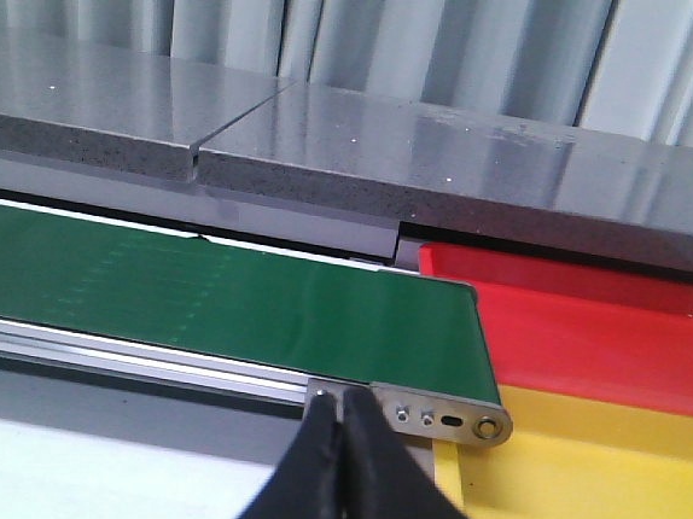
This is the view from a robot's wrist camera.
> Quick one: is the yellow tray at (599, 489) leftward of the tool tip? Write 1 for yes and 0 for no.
0
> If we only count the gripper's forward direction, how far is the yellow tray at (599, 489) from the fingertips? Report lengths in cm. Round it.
20
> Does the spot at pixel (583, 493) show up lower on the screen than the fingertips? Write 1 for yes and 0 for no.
1
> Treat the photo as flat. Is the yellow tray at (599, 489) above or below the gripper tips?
below
